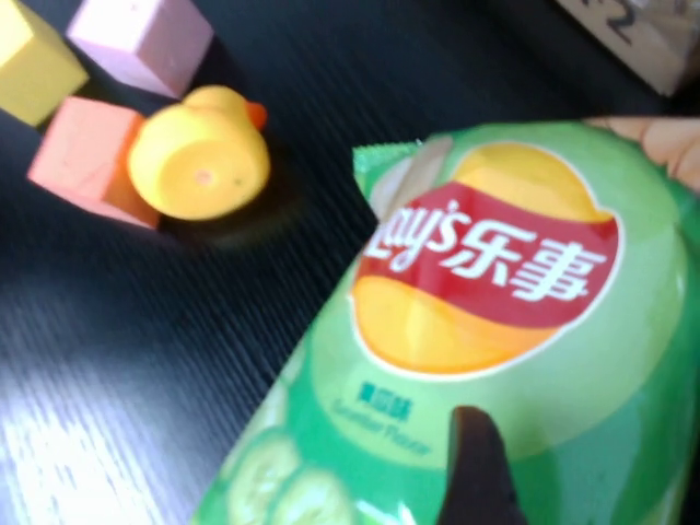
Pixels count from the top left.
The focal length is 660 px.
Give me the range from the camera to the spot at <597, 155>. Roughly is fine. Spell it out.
seven inches
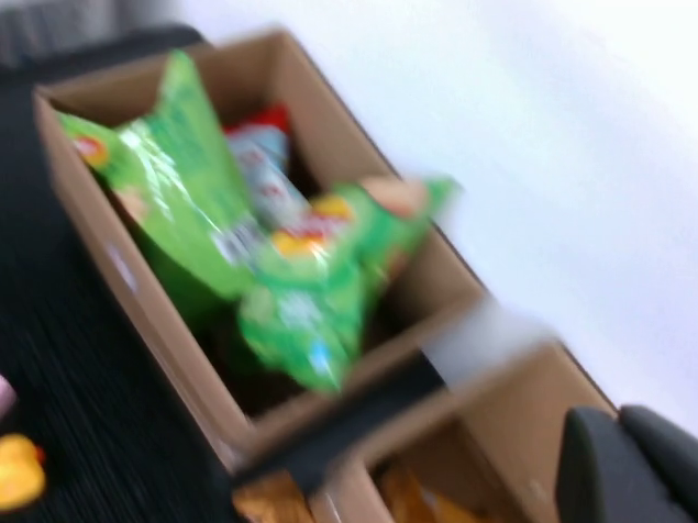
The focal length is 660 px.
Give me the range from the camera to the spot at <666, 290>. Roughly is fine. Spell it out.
fifteen inches
